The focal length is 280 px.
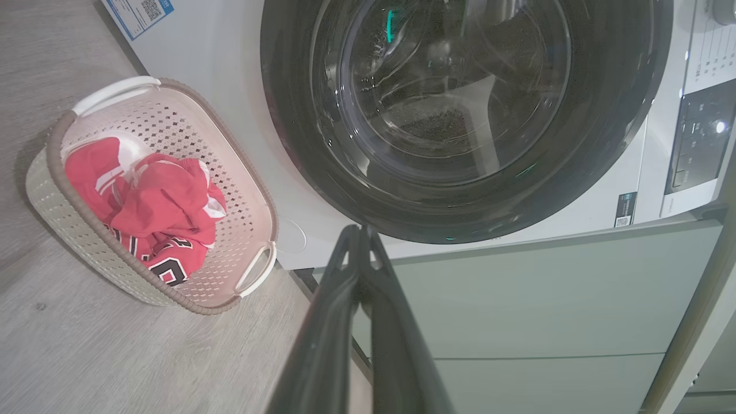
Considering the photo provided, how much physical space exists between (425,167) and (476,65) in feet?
0.542

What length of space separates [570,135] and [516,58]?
12.5cm

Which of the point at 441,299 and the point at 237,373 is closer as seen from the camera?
the point at 237,373

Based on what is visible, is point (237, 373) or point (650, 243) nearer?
point (650, 243)

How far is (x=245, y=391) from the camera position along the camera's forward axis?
577 mm

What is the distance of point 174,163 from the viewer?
40.4 centimetres

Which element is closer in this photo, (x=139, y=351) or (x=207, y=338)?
(x=139, y=351)

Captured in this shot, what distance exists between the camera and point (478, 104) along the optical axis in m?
0.412

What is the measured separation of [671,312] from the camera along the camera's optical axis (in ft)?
1.826

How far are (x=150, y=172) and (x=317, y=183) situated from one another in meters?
0.233

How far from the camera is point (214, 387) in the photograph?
516 millimetres

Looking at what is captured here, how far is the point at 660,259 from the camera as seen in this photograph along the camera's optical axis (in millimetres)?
492

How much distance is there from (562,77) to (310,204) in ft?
1.462

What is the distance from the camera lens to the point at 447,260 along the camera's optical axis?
597mm

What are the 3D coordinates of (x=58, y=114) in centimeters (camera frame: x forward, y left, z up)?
(36.3, 43.0, 14.5)

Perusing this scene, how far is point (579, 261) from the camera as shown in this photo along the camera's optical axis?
1.742 feet

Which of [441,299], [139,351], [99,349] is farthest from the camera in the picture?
[441,299]

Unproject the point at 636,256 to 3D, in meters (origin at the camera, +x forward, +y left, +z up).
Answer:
(0.500, -0.494, -0.068)

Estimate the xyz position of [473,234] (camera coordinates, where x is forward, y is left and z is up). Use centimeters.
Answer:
(47.9, -17.9, -2.6)

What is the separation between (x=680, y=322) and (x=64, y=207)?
1062 millimetres

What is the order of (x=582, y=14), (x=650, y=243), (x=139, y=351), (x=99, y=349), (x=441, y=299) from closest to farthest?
(x=582, y=14) → (x=99, y=349) → (x=139, y=351) → (x=650, y=243) → (x=441, y=299)

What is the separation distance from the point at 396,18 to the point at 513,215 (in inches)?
13.33

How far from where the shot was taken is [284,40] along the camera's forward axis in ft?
1.193
